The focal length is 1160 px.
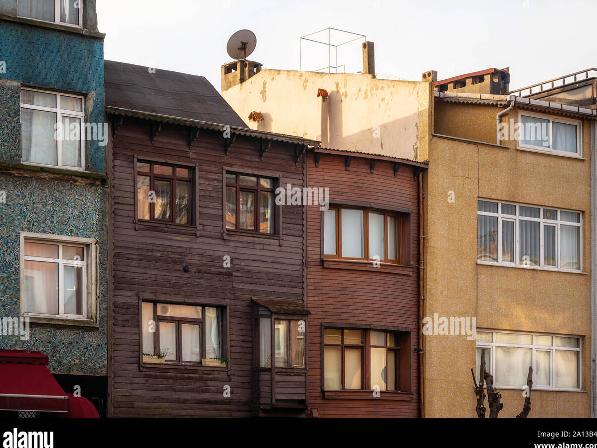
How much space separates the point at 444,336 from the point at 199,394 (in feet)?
26.5

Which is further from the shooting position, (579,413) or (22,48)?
(579,413)

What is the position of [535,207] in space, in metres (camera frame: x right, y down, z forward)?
(7.52, -0.51, 36.85)

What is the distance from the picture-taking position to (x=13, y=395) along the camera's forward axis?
81.6 feet

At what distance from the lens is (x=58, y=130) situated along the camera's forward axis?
28.5 metres

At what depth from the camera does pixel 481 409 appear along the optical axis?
32.7 metres

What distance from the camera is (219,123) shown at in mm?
31765

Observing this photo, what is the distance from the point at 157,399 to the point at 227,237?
15.6ft

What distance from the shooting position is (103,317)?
2840 cm

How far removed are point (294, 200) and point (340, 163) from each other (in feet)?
6.27

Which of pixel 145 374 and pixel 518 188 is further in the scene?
pixel 518 188

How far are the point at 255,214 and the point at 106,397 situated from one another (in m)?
6.76

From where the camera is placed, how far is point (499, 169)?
118 feet

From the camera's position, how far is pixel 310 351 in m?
32.1

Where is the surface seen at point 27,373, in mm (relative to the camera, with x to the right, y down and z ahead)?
(-6022, 3333, 25920)

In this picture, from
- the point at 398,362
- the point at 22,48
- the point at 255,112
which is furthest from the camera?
the point at 255,112

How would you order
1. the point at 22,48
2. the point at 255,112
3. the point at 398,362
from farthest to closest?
the point at 255,112 → the point at 398,362 → the point at 22,48

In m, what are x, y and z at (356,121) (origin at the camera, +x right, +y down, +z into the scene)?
(1.92, -3.35, 38.23)

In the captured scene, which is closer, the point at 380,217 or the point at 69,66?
the point at 69,66

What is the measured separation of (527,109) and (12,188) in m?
17.1

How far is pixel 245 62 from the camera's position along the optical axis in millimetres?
42395

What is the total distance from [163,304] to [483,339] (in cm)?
1051

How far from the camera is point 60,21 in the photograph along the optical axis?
29051 mm
